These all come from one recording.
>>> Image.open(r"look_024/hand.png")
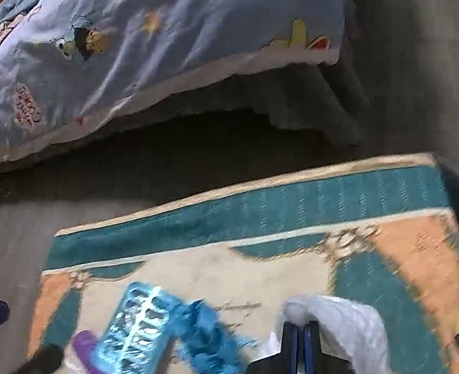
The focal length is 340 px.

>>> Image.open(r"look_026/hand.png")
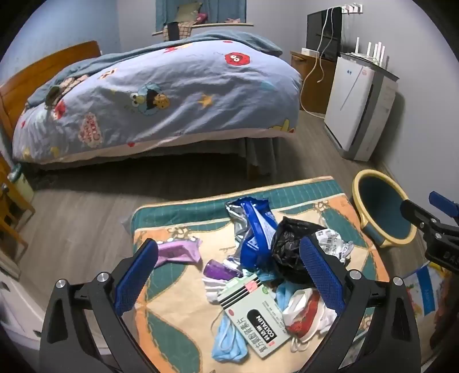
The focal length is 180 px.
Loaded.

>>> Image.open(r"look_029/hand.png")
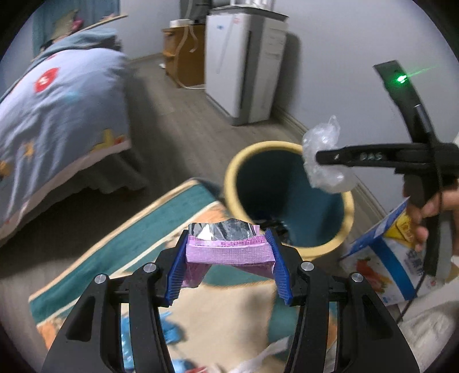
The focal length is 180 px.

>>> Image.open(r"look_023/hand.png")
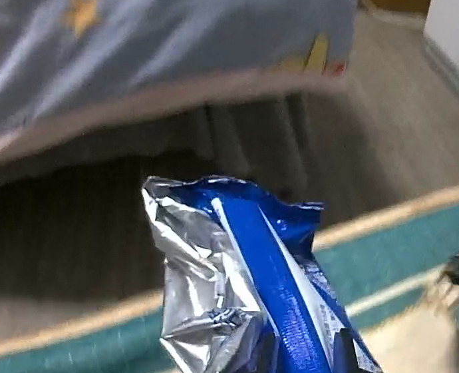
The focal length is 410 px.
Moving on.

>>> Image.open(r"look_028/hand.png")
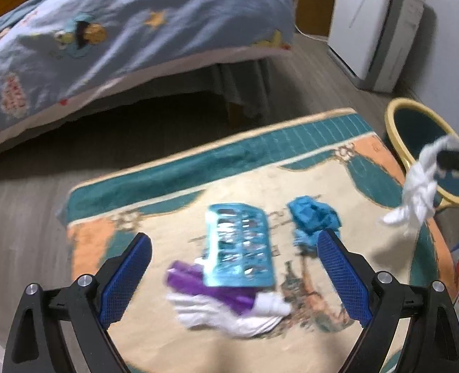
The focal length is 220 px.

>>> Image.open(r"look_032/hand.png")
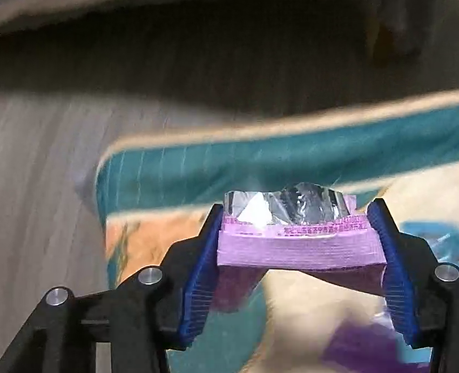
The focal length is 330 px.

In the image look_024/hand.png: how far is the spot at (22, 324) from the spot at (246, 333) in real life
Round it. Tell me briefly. About 82 cm apart.
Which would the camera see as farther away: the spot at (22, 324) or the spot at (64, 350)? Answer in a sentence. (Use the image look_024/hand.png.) The farther one is the spot at (22, 324).
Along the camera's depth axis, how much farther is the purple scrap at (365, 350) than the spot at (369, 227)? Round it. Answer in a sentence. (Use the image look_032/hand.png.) It's 7 cm farther away.
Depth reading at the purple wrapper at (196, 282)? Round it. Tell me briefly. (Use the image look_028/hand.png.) About 19 cm.
